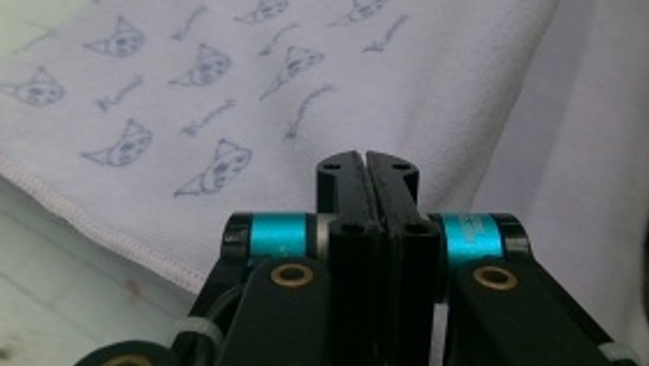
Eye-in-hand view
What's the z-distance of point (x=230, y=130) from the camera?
Approx. 8.4 inches
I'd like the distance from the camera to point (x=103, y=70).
Approx. 9.5 inches
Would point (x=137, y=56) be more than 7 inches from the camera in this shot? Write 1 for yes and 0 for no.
1
